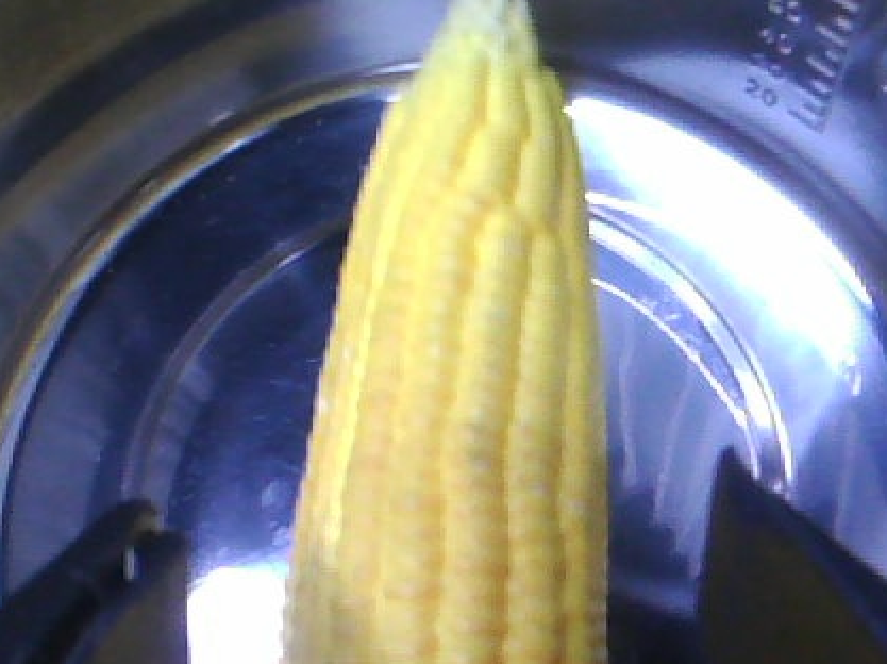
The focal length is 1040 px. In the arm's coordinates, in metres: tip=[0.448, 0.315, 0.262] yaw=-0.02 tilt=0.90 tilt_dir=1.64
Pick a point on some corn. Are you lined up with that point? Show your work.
Corn: at (458, 435)
Spot straight below the gripper: (447, 578)
Gap right in the picture ≈ 0.002 m
Gap up in the picture ≈ 0.016 m
Picture right, in the arm's axes = (cos(yaw), sin(yaw)) = (cos(-0.02), sin(-0.02)) = (1.000, -0.020)
Picture up, in the arm's axes = (-sin(yaw), cos(yaw)) = (0.020, 1.000)
Move = gap right · picture right + gap up · picture up = 0.002 · (1.000, -0.020) + 0.016 · (0.020, 1.000) = (0.002, 0.016) m
Target = tip + move = (0.448, 0.315) + (0.002, 0.016) = (0.450, 0.331) m
Length of the move = √(0.002² + 0.016²) = 0.016 m
Lined up (within 0.02 m)? 0.016 < 0.02, so yes
